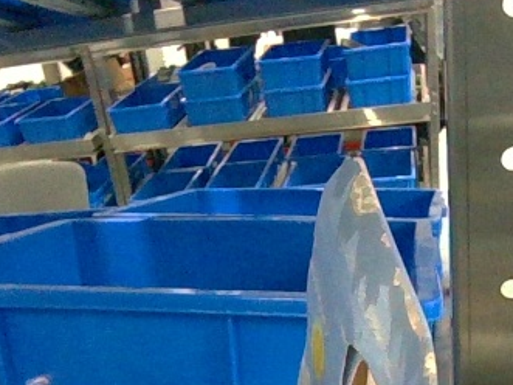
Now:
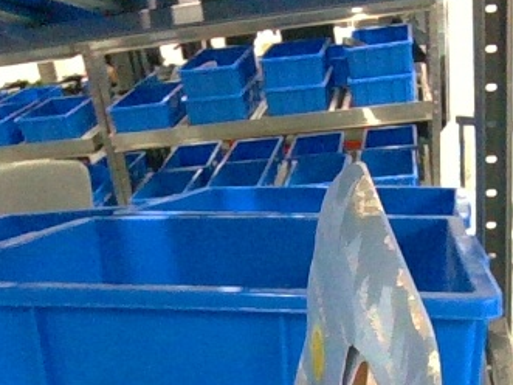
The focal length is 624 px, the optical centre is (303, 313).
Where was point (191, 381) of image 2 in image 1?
[144, 379]
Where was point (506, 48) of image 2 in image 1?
hidden
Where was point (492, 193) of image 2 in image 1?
hidden
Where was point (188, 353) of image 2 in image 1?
[141, 352]
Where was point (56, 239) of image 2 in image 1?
[32, 241]
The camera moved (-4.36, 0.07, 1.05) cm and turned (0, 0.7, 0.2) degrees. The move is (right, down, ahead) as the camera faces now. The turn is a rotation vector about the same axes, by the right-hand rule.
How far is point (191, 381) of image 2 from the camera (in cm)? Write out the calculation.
Match in image 1: (144, 379)
Lens distortion: small
With the camera's turn undone = (144, 379) rotated by (0, -0.7, -0.2) degrees = (136, 380)
Parallax in x = 136 − 191 = -55 px
Pixels from centre = 136 − 303 = -167 px
Depth = (focal length × move right − pixels from centre × move ahead) / parallax = (624 × (-4.36) − (-167) × 1.05) / (-55) = (-2720.64 − (-175.35)) / (-55) = -2545.29 / (-55) = 46.3 cm
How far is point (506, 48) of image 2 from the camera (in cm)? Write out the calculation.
Match in image 1: hidden, so can't triangulate
Depth ≈ 79.1 cm
